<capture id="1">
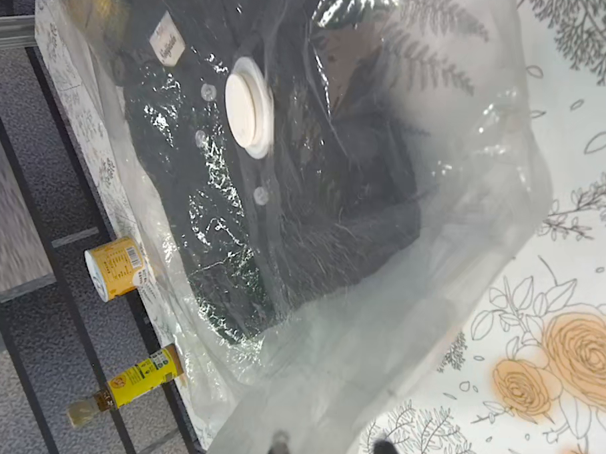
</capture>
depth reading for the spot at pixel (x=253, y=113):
251 mm
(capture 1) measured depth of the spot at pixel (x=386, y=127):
204 mm
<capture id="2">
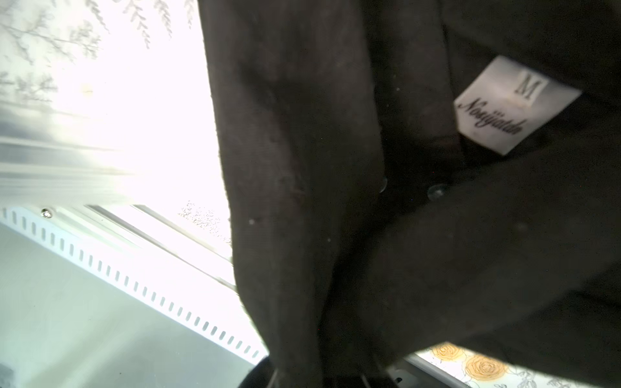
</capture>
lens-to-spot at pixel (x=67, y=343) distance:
300 mm
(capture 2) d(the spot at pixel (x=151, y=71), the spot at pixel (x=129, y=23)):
30 mm
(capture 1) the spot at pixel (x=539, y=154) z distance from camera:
164 mm
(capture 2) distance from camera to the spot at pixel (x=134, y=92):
170 mm
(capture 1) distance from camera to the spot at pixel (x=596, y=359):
173 mm
